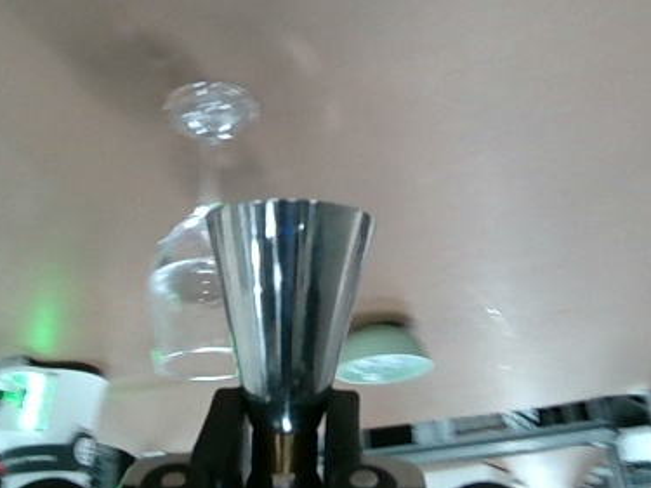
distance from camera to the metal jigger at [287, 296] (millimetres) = 145
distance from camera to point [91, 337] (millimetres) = 917
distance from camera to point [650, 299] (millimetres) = 974
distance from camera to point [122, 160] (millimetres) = 553
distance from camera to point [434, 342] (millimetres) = 1065
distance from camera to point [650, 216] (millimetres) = 727
